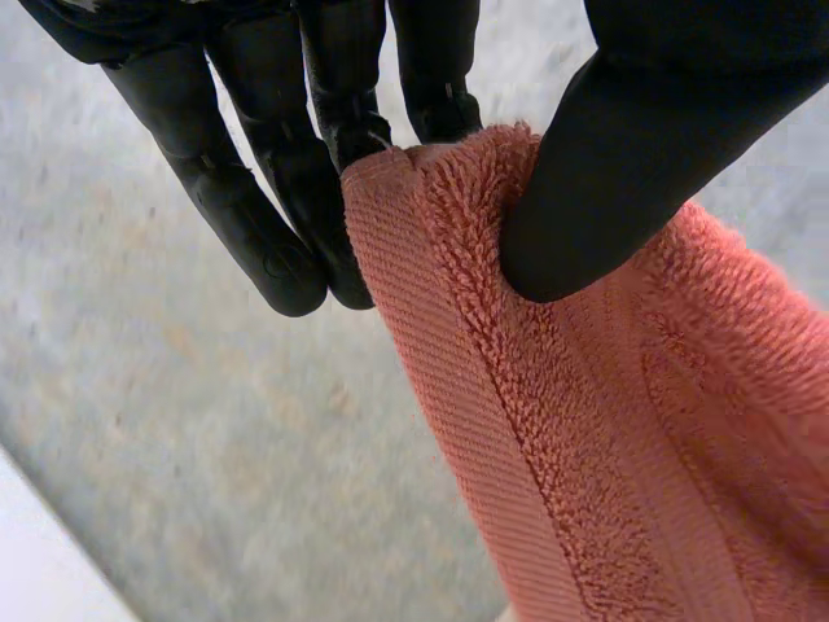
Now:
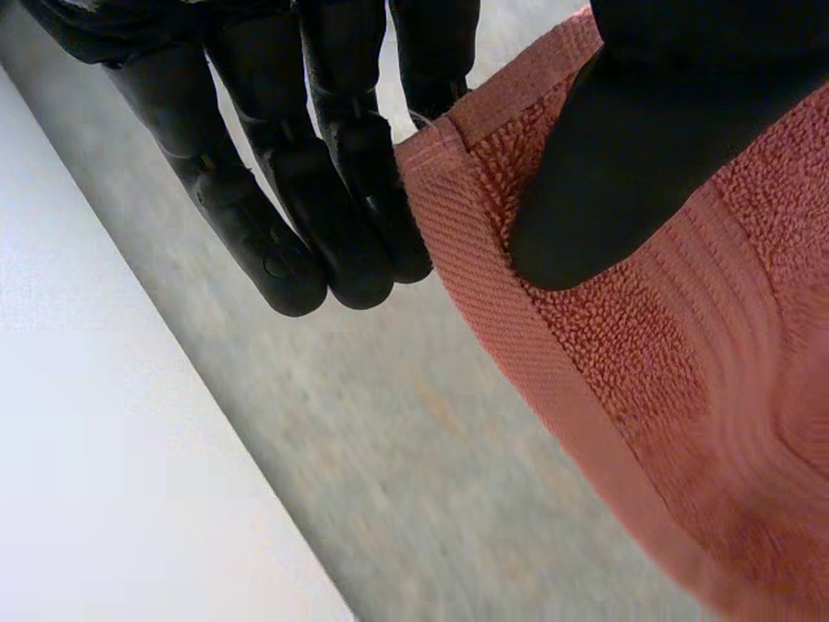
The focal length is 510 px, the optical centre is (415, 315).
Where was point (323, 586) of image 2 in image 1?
[43, 517]
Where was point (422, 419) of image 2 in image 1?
[164, 351]
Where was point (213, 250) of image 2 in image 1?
out of view
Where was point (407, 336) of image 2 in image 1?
[153, 272]
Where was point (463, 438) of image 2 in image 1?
[203, 368]
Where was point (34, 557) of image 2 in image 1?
out of view
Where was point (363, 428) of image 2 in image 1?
[100, 360]
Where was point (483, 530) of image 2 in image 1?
[217, 450]
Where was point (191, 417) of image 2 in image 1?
out of view
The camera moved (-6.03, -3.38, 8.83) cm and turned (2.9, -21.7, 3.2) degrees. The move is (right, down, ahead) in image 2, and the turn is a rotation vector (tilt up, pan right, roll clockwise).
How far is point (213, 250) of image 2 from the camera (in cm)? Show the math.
Same point in image 1: out of view, so can't triangulate
Depth by eye ≈ 72.1 cm
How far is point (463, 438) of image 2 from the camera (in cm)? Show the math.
Same point in image 1: (203, 368)
Lens distortion: small
Without the rotation = (203, 368) rotated by (-2.9, 21.7, -3.2) degrees = (410, 395)
Disparity in x = 410 - 463 = -53 px
Pixels from centre = 410 - 415 = -5 px
Depth = (focal length * move right - pixels from centre * move ahead) / disparity = (510 * (-6.03) - (-5) * 8.83) / (-53) = (-3075.3 - (-44.15)) / (-53) = -3031.15 / (-53) = 57.2 cm
